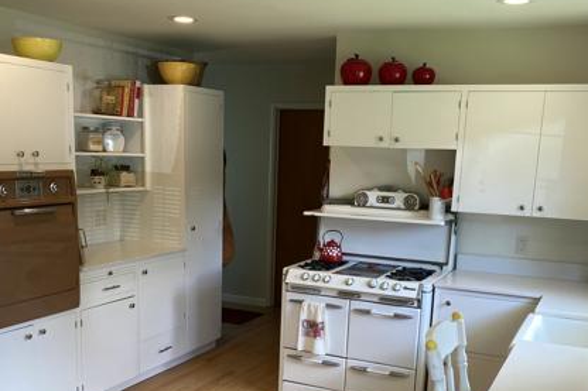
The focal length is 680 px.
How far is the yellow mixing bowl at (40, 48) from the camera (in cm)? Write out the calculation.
Endpoints: (11, 43), (61, 49)
Physical size ≈ 28.6 cm
Size in the image = √((61 − 11)² + (49 − 43)²) = 50 px
Depth = focal length × physical size / size in the image = 680 × 28.6 / 50 = 389.0 cm
